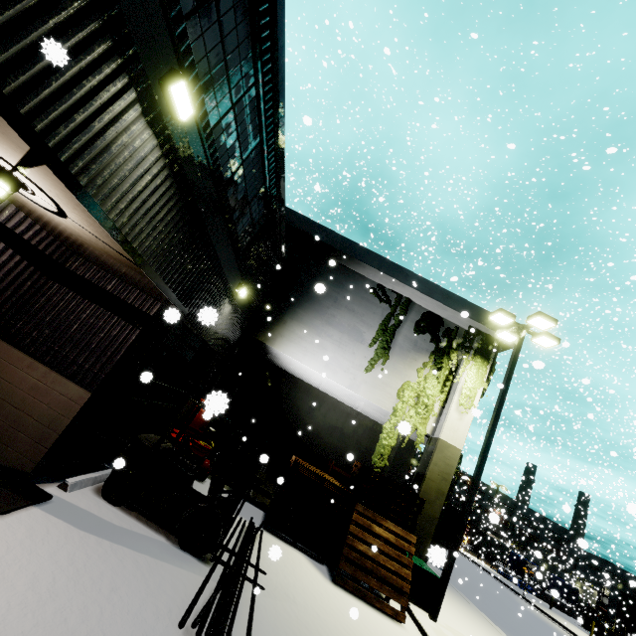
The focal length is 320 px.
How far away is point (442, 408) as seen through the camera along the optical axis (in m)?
13.1

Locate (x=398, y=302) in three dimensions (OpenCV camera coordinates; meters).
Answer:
(3.66, -0.70, 14.38)

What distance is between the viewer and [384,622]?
7352mm

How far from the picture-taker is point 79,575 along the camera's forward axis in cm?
382

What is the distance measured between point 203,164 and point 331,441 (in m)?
14.2

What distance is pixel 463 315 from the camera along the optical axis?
16.7 feet

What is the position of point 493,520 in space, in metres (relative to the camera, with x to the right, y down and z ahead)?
(2.15, 2.48, 3.91)

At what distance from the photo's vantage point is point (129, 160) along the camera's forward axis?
3.79 metres

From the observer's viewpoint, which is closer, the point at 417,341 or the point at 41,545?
the point at 41,545

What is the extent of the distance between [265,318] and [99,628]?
10.8m

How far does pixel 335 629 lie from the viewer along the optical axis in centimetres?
587

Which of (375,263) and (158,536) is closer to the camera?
(158,536)

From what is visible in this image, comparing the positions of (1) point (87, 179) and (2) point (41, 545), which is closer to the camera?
(1) point (87, 179)

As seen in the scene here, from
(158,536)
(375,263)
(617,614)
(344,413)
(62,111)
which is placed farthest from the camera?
(617,614)

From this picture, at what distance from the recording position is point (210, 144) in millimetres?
4992

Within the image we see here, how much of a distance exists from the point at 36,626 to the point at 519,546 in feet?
325

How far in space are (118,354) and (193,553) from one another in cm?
375

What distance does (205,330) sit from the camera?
340 inches

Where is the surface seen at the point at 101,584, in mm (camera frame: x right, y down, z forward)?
(-2635, 3253, 3877)

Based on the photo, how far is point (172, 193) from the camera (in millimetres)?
4754

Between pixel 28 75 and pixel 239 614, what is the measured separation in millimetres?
6876

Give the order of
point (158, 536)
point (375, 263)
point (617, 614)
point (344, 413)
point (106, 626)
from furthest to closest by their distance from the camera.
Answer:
1. point (617, 614)
2. point (344, 413)
3. point (375, 263)
4. point (158, 536)
5. point (106, 626)

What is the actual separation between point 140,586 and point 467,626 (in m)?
11.2
